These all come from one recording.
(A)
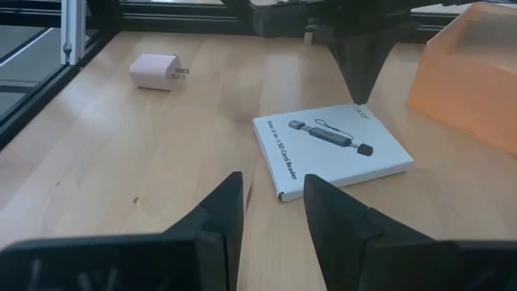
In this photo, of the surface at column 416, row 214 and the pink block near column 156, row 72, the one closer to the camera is the surface at column 416, row 214.
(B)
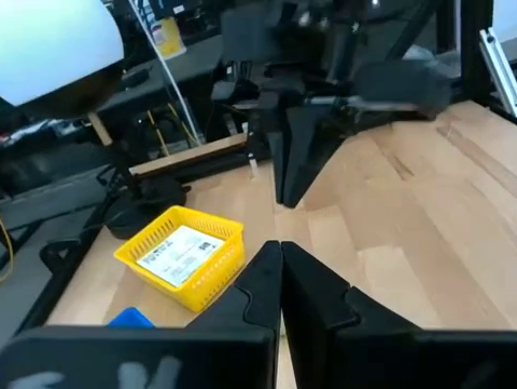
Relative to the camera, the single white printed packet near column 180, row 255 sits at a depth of 450 mm.
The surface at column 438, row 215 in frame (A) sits 198 mm from the camera.
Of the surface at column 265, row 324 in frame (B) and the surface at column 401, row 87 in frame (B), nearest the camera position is the surface at column 265, row 324 in frame (B).
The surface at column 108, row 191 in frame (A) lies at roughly 207 mm from the camera.
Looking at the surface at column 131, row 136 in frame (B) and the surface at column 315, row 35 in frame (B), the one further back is the surface at column 131, row 136 in frame (B).
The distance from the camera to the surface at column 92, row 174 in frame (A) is 219 mm.
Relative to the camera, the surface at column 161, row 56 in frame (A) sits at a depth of 301 mm.
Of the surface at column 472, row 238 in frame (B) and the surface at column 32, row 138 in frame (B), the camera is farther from the surface at column 32, row 138 in frame (B).
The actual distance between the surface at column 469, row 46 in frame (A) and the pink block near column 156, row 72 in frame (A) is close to 407 mm.
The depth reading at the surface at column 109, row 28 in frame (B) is 503 mm.
